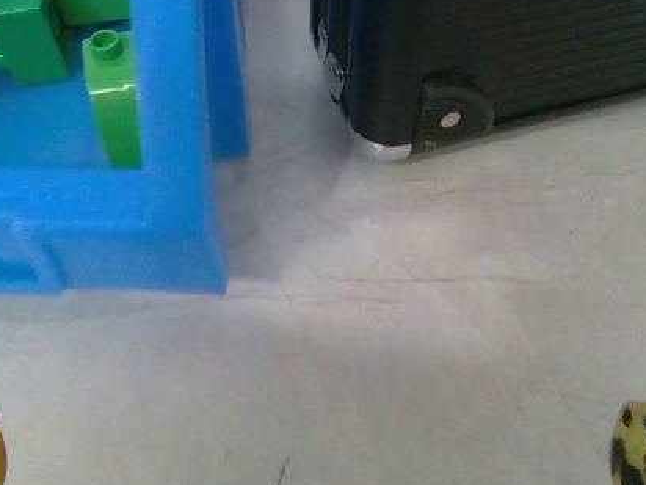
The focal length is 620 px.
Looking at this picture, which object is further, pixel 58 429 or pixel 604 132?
pixel 604 132

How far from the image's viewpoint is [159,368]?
0.165m

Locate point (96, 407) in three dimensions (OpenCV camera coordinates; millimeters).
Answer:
(-59, 43, 160)

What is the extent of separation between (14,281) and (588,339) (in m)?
0.150

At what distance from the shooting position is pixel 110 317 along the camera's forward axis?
0.565ft

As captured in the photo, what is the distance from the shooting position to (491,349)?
0.556 ft

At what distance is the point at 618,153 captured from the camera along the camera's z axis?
20.4 centimetres

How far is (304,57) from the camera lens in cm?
22.7

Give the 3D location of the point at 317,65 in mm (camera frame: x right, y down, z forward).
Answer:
(-2, -66, 225)

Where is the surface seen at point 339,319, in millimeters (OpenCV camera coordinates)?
(4, 21, 173)

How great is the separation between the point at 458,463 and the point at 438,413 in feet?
0.041

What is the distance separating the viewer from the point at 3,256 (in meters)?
0.140

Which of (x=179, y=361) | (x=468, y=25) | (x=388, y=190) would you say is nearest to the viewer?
(x=468, y=25)

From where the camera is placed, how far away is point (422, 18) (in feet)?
0.460

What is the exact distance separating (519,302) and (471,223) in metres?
0.028

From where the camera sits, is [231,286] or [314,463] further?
[231,286]

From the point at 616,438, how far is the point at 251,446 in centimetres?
8.8

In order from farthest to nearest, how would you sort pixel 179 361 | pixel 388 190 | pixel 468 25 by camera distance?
pixel 388 190
pixel 179 361
pixel 468 25

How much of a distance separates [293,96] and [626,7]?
10.7 cm

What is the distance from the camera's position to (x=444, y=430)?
15.8 centimetres

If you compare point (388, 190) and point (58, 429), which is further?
point (388, 190)

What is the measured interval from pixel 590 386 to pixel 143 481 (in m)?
0.116

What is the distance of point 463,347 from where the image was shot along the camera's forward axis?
169mm
